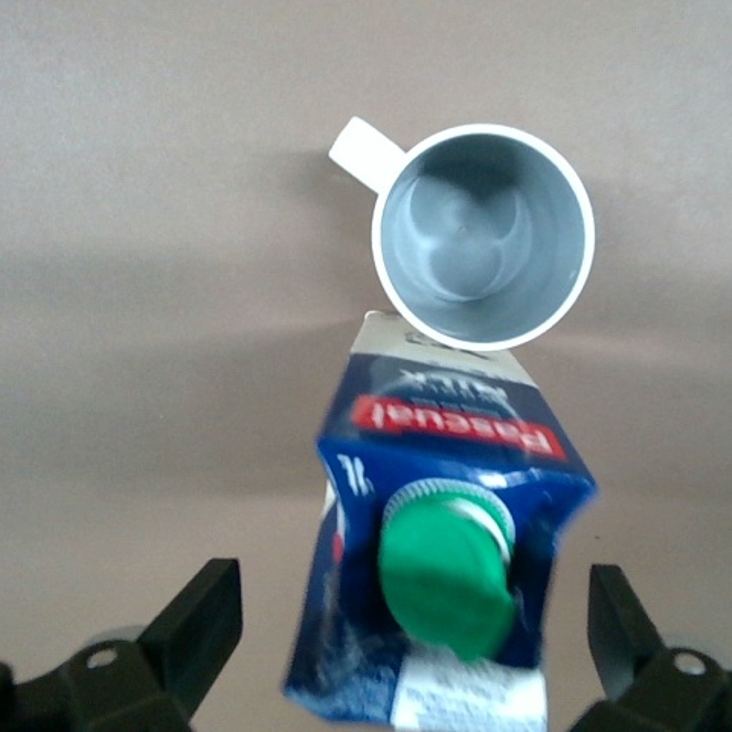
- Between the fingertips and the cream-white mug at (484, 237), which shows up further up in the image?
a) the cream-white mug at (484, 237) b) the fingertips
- a)
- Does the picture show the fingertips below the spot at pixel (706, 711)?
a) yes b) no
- b)
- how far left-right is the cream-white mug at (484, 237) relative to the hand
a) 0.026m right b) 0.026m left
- a)
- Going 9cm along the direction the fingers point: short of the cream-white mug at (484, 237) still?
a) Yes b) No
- a)
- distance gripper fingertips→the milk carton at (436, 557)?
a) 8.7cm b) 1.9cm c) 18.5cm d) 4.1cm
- d)
